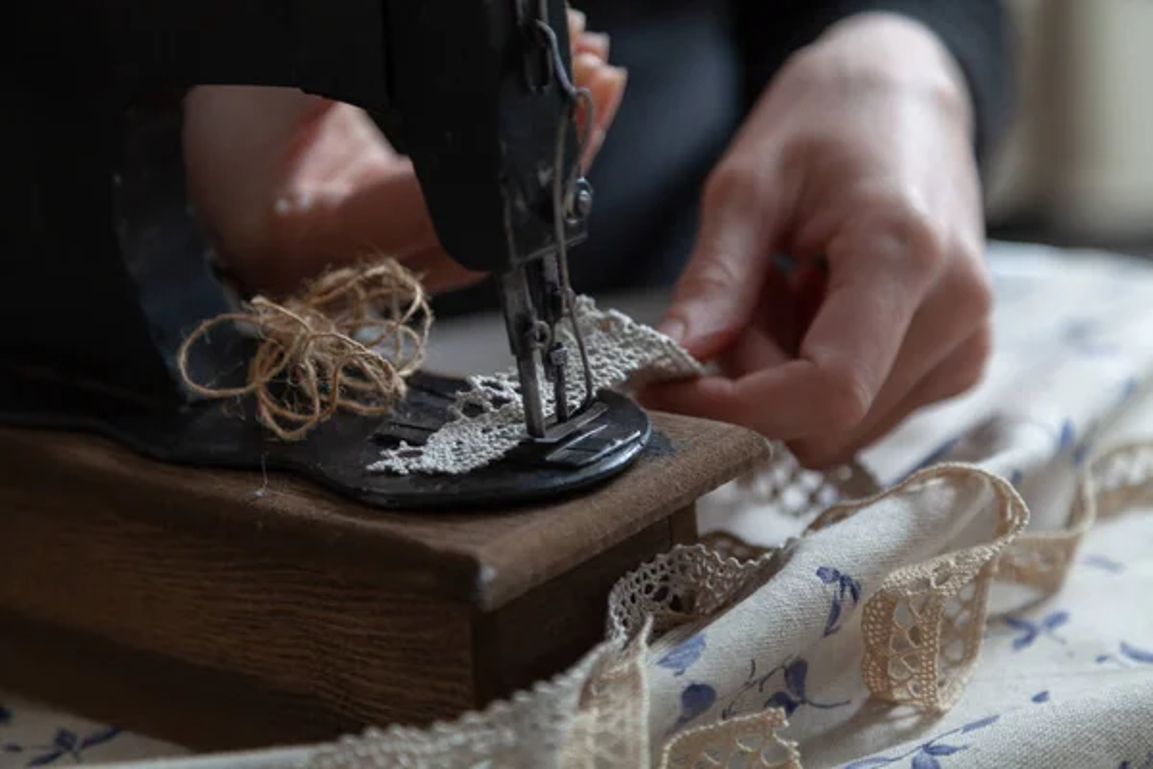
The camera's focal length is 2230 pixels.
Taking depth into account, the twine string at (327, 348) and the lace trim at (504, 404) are 5.4 centimeters apart.
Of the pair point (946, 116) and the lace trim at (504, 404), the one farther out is point (946, 116).
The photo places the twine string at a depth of 60.9 centimeters.
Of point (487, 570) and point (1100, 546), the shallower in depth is point (487, 570).
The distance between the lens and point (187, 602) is 61.2 centimeters.
